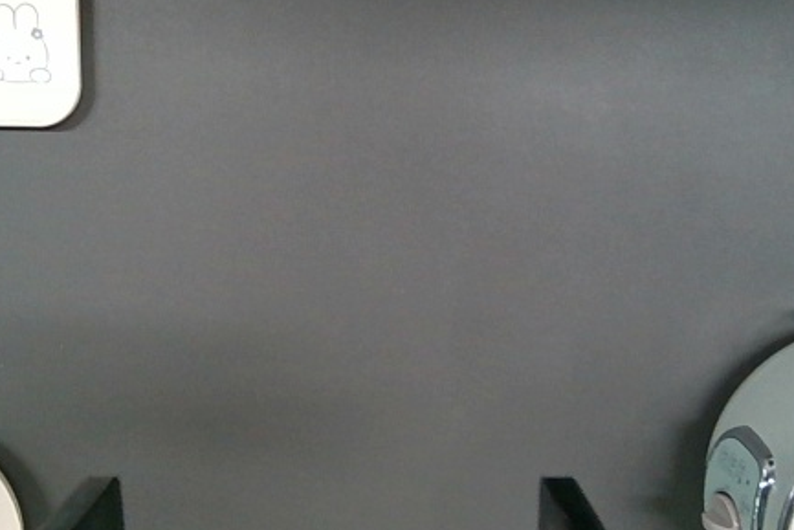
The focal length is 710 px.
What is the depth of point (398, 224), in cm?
56.7
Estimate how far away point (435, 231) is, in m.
0.56
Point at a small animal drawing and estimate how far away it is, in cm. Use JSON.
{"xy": [19, 57], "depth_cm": 57.3}
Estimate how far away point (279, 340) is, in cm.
58.9
